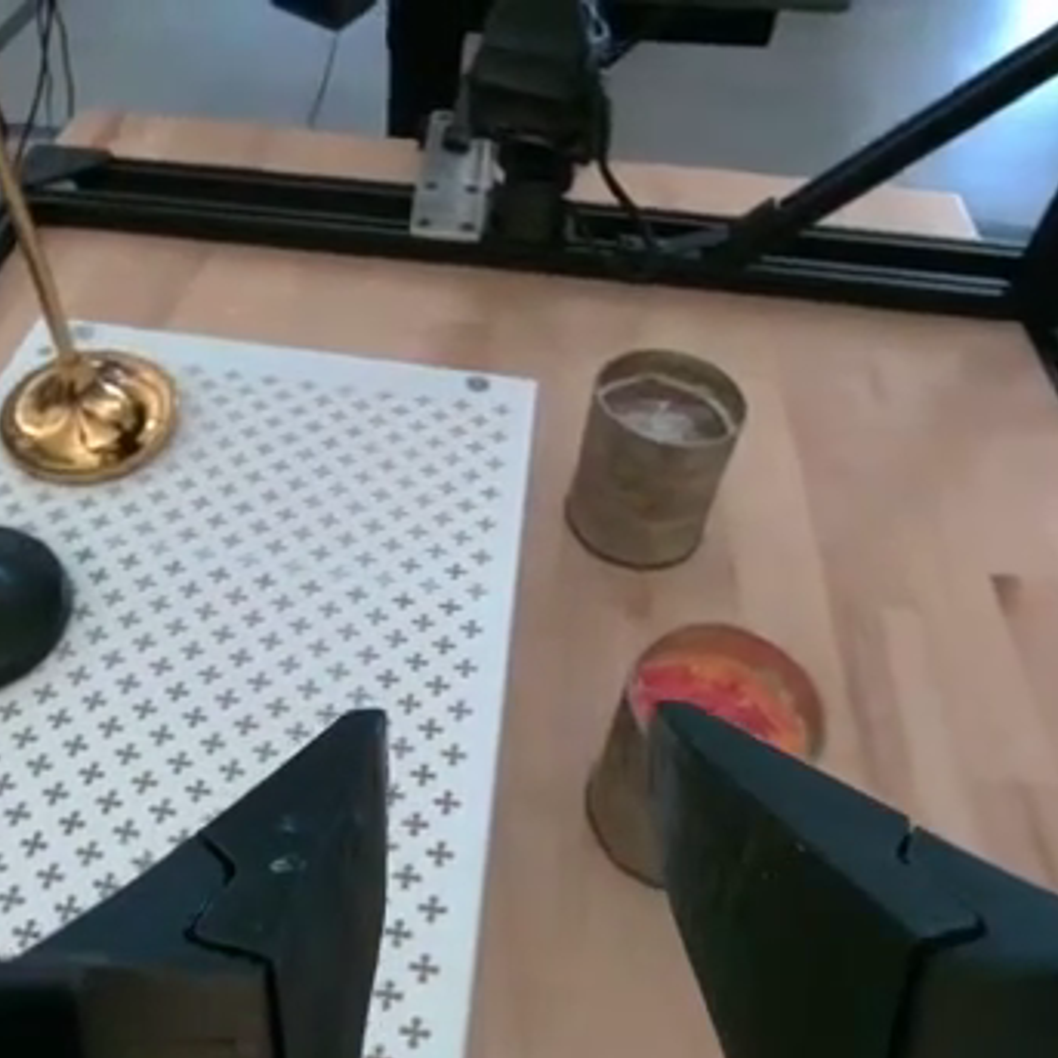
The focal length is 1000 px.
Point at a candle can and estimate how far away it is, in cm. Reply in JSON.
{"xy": [667, 402], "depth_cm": 50.8}
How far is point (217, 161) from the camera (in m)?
0.79
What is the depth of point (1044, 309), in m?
0.70
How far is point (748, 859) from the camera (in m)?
0.08
